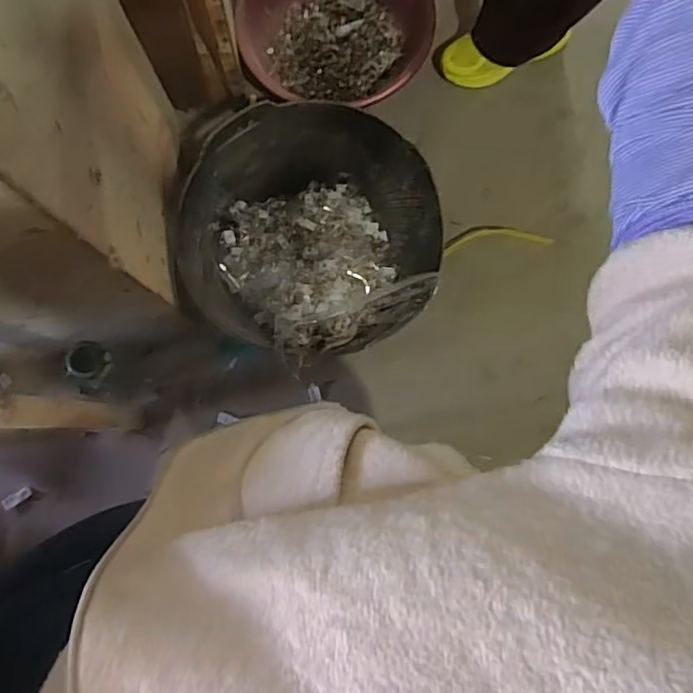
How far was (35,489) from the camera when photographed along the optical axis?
43.33 inches

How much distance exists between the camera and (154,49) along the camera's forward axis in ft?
3.398

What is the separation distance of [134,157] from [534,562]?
760mm

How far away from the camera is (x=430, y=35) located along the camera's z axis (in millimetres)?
1151

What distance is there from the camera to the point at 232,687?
23.7cm

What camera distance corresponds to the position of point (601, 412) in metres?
0.279

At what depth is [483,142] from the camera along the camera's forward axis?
1.179 m

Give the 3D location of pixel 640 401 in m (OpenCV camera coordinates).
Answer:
(0.122, 0.023, 0.269)

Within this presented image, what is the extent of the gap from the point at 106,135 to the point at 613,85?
541 millimetres

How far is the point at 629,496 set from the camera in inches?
9.19

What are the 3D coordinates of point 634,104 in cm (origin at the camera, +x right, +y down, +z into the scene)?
(17.6, -15.3, 39.4)

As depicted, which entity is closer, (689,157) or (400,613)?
(400,613)

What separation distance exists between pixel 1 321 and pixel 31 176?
40.6 centimetres

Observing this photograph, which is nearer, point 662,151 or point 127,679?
point 127,679

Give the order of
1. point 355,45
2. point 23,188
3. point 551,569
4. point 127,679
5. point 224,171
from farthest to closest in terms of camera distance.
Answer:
point 355,45, point 224,171, point 23,188, point 127,679, point 551,569

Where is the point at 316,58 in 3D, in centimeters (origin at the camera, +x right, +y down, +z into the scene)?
(-7.2, -58.9, 119.7)

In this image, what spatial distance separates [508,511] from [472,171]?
103.7 centimetres

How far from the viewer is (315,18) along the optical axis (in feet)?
3.981

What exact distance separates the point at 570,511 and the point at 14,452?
1.161 meters

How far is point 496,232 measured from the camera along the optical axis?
3.679 feet

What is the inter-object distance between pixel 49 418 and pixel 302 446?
17.62 inches

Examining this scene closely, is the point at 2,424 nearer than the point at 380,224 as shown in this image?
Yes

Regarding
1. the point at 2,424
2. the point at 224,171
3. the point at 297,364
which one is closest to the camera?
the point at 2,424
